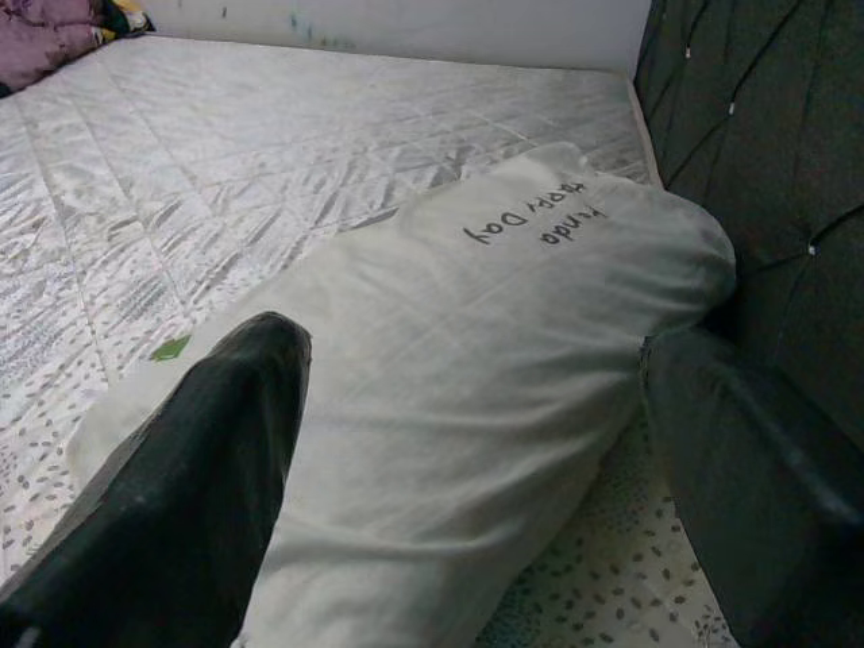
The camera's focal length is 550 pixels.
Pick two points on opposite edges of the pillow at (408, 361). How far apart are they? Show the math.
Real size: about 28.1 cm
Edges: (306, 257), (564, 520)
Apparent size = sqrt((564 - 306)^2 + (520 - 257)^2) = 368 px
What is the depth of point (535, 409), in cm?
35.0
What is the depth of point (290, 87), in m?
1.12
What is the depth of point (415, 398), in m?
0.33
